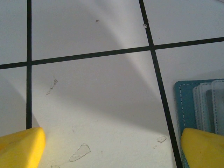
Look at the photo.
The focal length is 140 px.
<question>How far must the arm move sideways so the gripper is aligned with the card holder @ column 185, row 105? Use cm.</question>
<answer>5.3 cm right, roughly.</answer>
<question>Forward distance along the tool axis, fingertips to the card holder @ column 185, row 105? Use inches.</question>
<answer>Approx. 0.6 in.</answer>
